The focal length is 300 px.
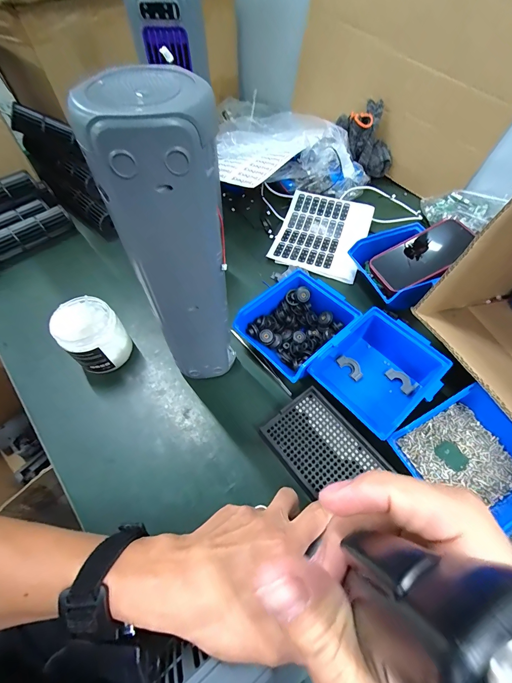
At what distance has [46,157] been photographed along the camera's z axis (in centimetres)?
60.9

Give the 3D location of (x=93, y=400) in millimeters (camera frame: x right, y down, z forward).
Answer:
(-217, 79, 404)

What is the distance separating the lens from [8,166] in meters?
0.685

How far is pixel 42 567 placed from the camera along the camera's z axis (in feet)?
0.748

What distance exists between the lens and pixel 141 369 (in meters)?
0.429

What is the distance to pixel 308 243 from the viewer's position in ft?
1.855

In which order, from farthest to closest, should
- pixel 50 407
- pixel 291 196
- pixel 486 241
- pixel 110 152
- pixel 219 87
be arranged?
pixel 219 87
pixel 291 196
pixel 50 407
pixel 486 241
pixel 110 152

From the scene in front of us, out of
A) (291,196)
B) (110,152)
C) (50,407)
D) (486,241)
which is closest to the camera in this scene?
(110,152)

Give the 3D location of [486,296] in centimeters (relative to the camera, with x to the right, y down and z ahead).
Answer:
(33.9, -6.7, 44.5)

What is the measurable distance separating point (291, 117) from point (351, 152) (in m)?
0.257

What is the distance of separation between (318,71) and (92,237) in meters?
0.671

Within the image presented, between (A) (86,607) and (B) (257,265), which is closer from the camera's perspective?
(A) (86,607)

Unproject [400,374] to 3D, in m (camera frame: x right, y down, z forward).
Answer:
(0.197, 0.045, 0.413)

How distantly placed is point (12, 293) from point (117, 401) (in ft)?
0.963

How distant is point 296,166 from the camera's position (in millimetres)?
607

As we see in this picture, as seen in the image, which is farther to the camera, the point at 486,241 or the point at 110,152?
the point at 486,241

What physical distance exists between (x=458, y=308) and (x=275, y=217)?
0.366 meters

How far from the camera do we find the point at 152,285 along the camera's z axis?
285 millimetres

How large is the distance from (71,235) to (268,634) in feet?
2.166

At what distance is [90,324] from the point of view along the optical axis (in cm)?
39.6

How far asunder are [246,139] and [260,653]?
759 mm

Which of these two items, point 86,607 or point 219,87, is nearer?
point 86,607

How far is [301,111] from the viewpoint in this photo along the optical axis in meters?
0.809
